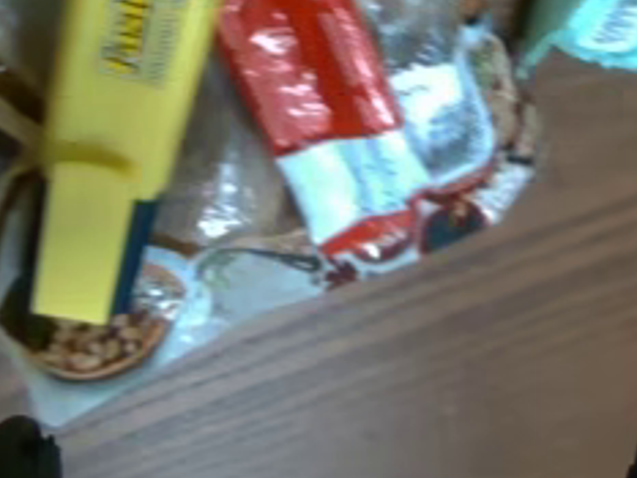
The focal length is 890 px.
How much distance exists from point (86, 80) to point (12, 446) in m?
0.084

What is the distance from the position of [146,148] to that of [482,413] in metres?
0.188

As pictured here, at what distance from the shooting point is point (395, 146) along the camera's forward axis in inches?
7.49

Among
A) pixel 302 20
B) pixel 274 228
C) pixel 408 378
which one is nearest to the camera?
pixel 302 20

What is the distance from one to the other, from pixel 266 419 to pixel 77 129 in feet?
0.476

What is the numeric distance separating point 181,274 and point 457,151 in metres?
0.070

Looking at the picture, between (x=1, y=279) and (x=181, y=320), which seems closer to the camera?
(x=1, y=279)

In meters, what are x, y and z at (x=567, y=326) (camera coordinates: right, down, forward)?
(0.083, 0.029, 0.298)

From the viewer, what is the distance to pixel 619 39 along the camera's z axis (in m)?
0.218

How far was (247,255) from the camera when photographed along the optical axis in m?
0.208

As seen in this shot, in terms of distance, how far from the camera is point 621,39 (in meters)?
0.218

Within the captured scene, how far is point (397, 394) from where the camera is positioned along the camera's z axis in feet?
0.962

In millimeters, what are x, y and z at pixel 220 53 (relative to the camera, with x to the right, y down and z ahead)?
(-20, -37, 176)

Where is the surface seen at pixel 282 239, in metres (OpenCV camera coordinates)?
(-0.008, 0.000, 0.207)

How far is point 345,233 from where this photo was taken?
0.209 meters

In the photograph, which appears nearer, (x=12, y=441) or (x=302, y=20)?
(x=12, y=441)

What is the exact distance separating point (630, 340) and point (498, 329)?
0.056 metres

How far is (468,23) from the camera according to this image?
0.641 feet

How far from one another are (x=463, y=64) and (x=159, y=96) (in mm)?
74

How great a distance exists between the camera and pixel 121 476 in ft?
0.909

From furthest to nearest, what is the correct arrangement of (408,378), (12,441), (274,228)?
(408,378), (274,228), (12,441)

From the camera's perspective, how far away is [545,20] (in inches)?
8.44

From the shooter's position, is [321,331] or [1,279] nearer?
[1,279]
